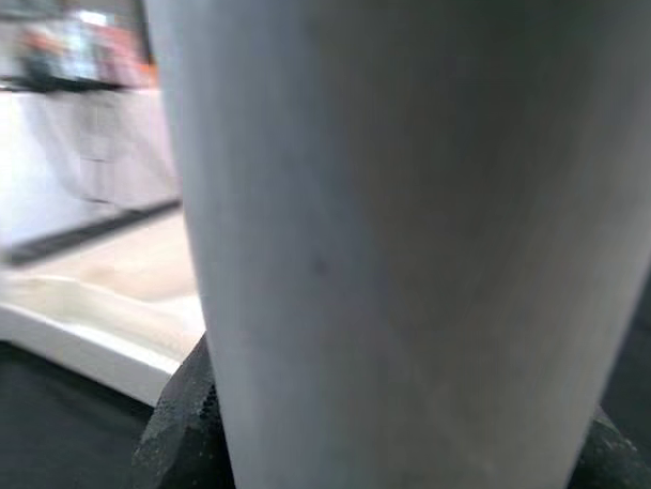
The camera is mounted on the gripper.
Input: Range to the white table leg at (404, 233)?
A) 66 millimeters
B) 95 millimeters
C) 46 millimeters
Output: C) 46 millimeters
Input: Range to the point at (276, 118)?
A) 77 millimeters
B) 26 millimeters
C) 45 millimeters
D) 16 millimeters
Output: C) 45 millimeters
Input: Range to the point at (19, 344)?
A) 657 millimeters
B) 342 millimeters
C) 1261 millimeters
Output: B) 342 millimeters
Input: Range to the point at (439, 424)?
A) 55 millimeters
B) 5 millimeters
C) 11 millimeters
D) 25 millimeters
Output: A) 55 millimeters
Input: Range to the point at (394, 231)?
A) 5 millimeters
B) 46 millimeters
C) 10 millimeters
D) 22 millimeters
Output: B) 46 millimeters
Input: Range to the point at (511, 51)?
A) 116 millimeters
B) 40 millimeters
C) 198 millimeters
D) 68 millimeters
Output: B) 40 millimeters
